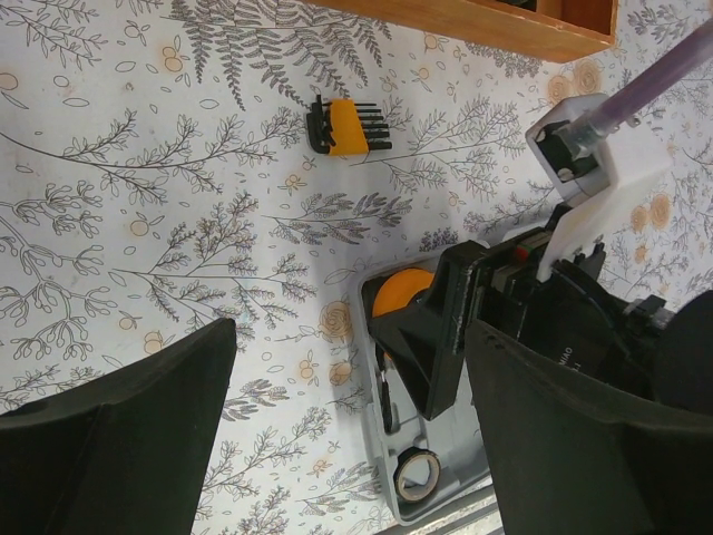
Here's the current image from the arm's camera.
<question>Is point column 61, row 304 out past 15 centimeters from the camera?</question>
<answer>yes</answer>
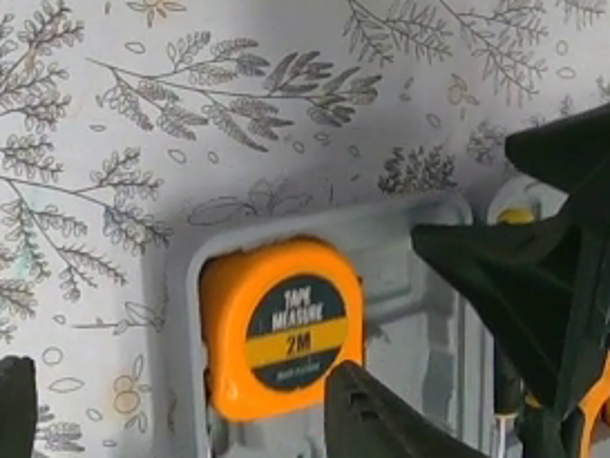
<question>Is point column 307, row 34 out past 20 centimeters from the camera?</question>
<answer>yes</answer>
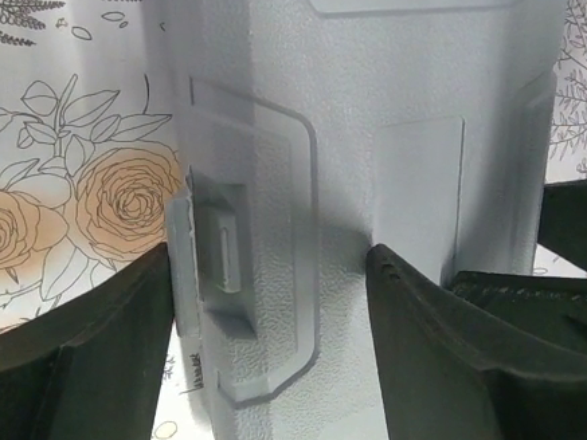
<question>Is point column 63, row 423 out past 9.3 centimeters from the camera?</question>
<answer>no</answer>
